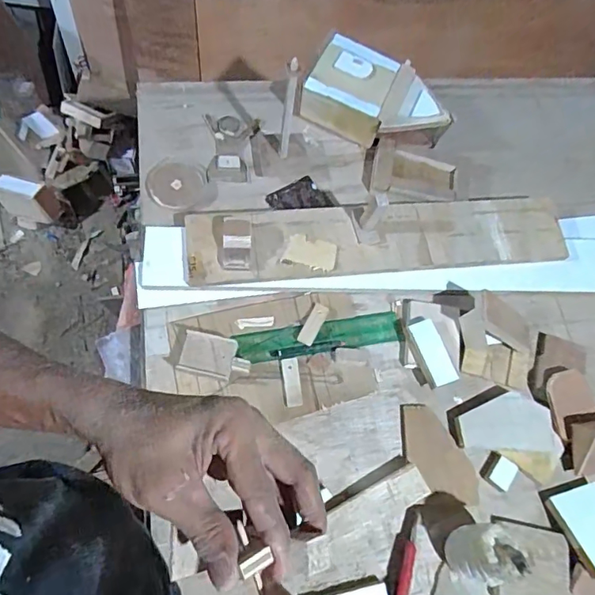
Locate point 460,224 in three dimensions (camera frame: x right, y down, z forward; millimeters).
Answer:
(262, -117, 787)

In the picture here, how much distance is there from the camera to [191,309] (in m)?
0.731

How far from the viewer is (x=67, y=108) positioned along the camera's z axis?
1.317m

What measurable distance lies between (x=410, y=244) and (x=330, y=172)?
0.622ft

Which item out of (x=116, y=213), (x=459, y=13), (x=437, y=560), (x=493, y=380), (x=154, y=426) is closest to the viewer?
(x=154, y=426)

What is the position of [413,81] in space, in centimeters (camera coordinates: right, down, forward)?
(19.0, -35.4, 80.5)

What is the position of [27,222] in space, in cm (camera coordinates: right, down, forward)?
(-78.8, -21.8, 143.2)

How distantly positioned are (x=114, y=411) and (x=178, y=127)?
0.681 metres

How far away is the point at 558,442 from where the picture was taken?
27.33 inches

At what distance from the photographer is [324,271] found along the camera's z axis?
729mm

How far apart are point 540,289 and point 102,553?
71.4 centimetres

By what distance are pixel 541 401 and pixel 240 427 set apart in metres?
0.593

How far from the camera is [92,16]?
3.995 ft

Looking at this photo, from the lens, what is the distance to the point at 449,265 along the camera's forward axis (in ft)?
2.517

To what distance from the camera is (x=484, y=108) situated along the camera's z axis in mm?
934

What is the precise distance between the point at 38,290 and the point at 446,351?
1.221 m

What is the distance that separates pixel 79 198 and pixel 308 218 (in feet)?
3.416

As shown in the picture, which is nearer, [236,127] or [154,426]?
[154,426]

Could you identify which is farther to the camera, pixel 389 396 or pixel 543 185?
pixel 543 185

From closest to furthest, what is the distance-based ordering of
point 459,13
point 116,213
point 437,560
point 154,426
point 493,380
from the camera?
point 154,426, point 437,560, point 493,380, point 459,13, point 116,213

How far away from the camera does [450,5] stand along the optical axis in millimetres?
1341

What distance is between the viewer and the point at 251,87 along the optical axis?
0.893 metres

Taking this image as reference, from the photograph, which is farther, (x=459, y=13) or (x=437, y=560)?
(x=459, y=13)
